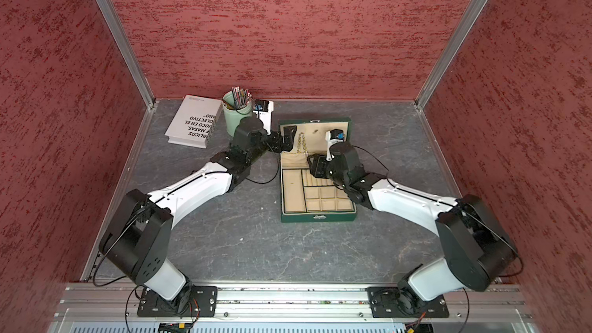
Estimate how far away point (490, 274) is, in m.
0.441
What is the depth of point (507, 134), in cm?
81.5
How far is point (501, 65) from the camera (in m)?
0.840
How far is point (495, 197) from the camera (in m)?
0.857
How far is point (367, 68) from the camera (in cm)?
114.5
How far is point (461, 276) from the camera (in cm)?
47.5
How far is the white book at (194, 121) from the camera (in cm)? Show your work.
Physical size ≈ 16.4 cm
Endpoints: (175, 114), (213, 128)
Size in pixels = √((213 - 175)² + (128 - 114)²) = 40 px
Focal length ≈ 280 px
Depth = focal length · physical size / size in pixels = 280 · 16.4 / 40 = 114.8 cm
